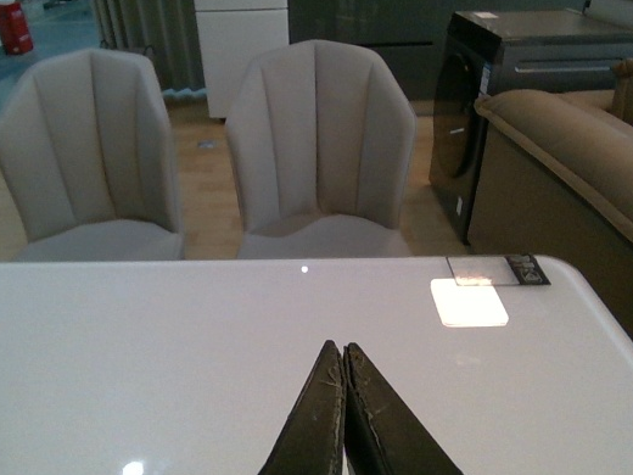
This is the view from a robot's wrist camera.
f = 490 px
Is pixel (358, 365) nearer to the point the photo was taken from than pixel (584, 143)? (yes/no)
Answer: yes
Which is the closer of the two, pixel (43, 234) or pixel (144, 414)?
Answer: pixel (144, 414)
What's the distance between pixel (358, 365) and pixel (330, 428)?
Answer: about 2 cm
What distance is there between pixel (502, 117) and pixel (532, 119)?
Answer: about 17 cm
